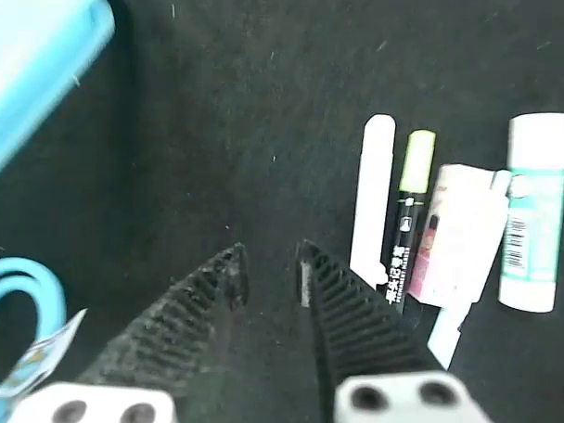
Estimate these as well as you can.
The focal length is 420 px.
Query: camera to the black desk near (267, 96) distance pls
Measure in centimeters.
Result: 17.8
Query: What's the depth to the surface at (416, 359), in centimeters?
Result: 8.9
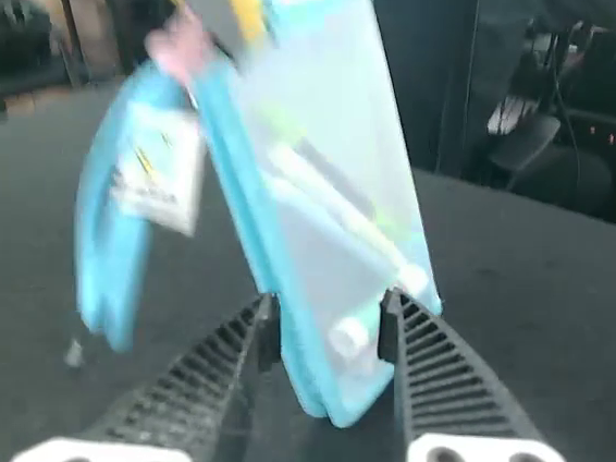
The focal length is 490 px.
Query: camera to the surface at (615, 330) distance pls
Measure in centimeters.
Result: 31.0
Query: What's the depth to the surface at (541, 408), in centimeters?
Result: 27.1
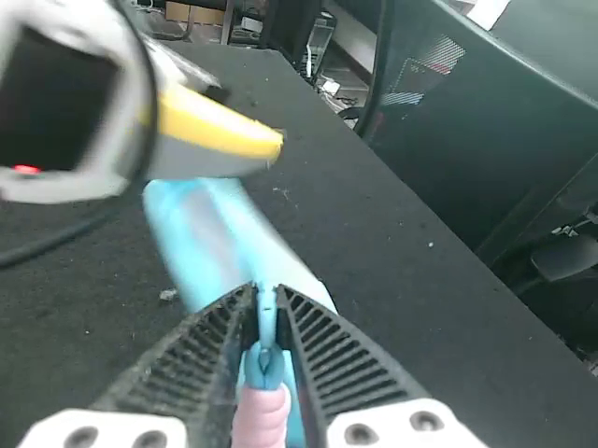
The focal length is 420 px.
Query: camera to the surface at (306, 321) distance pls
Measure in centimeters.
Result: 11.2
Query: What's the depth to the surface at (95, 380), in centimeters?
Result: 27.0
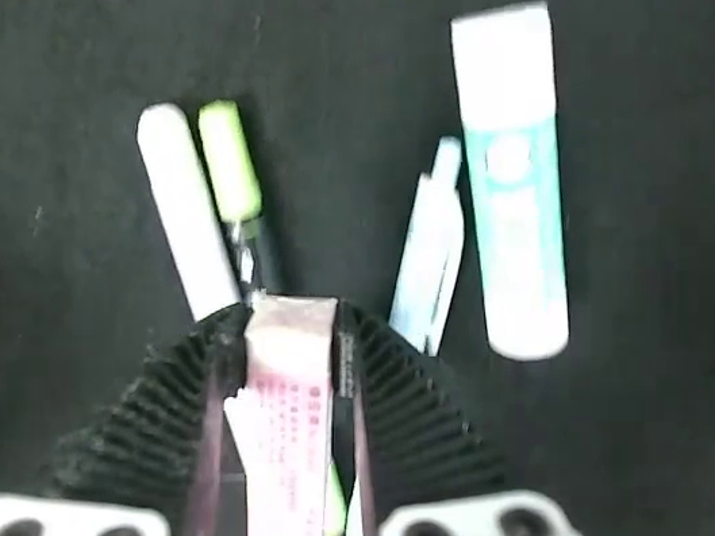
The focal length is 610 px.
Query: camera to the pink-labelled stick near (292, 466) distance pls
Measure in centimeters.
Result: 13.4
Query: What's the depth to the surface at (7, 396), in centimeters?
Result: 19.5
